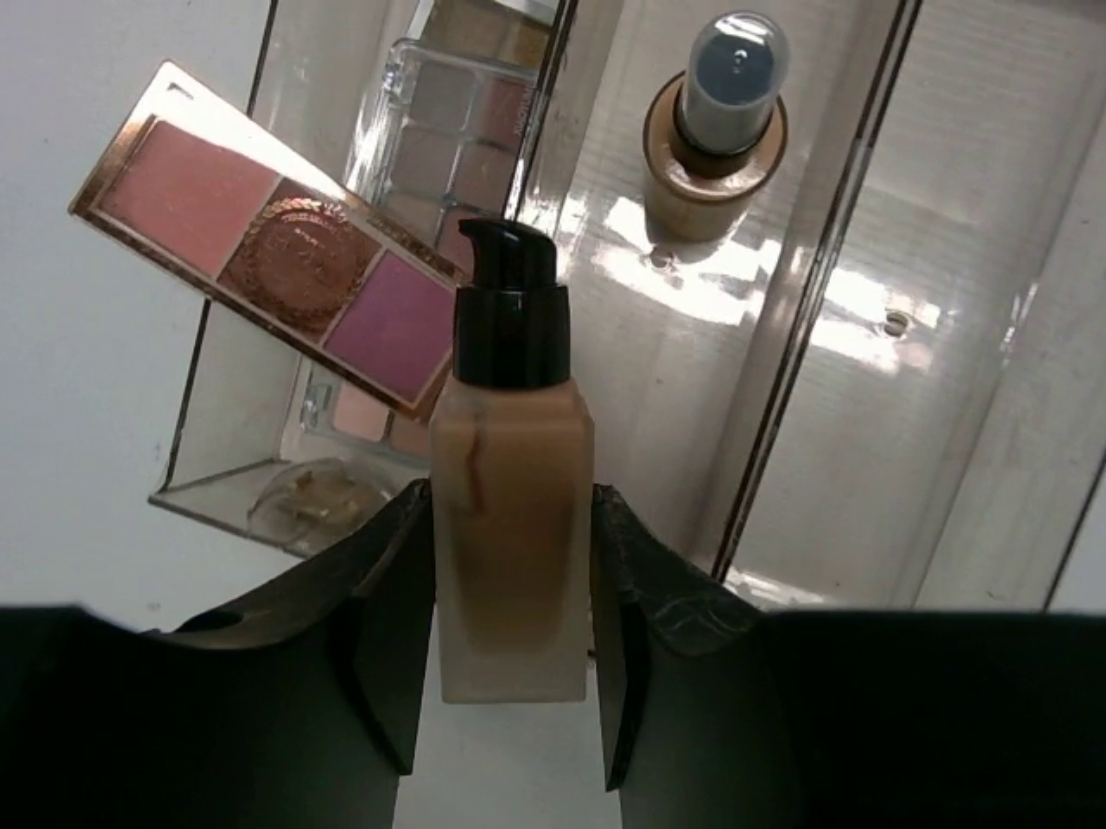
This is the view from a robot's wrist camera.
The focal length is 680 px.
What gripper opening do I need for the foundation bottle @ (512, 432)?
The width of the foundation bottle @ (512, 432) is 3.0 centimetres.
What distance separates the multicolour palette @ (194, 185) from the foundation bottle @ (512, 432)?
A string stretched from the multicolour palette @ (194, 185) to the foundation bottle @ (512, 432) would measure 11.9 centimetres.
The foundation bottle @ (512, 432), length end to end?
The actual length of the foundation bottle @ (512, 432) is close to 9.6 centimetres.
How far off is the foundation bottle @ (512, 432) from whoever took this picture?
The estimated depth of the foundation bottle @ (512, 432) from the camera is 12.2 centimetres.
